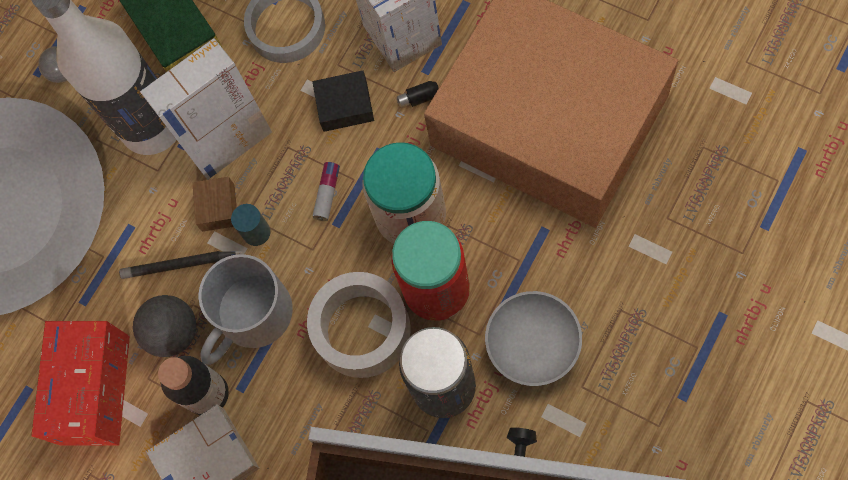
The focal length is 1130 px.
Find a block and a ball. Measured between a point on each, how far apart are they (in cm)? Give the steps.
Block: pixel (214, 203), depth: about 125.6 cm
Ball: pixel (164, 326), depth: about 117.8 cm
Gap in the image plane: about 13.6 cm
Depth gap = 125.6 - 117.8 = 7.8 cm
Straight-line distance = sqrt(gap in the image plane^2 + depth gap^2) = sqrt(13.6^2 + 7.8^2) = 15.7 cm
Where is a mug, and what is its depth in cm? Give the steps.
Position in the image: (242, 305)
Opposite edges: (222, 259), (252, 347)
Span in the image = sqrt((252 - 222)^2 + (347 - 259)^2) = 93 px
Physical span: about 10.0 cm
Depth = focal length * physical span / span in the image = 1130 * 10.0 / 93 = 121.5 cm
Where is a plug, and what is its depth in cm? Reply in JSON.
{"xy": [418, 94], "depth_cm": 128.1}
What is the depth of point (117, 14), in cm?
137.0
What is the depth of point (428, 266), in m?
1.095
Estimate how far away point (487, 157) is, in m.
1.214
